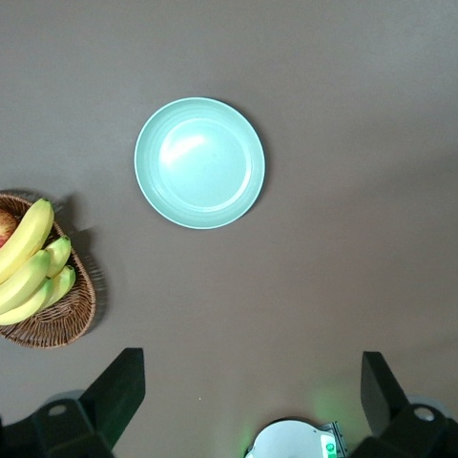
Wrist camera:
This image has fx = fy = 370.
Is the plate at pixel (198, 155) wider than 300 mm across? -> nope
Is the brown wicker basket at pixel (56, 326) found to the left or right of the plate at pixel (198, 155) in this wrist-cam image? -> left
Hey, in this wrist-cam shot, is the brown wicker basket at pixel (56, 326) down or up from the plate at pixel (198, 155)? -> down
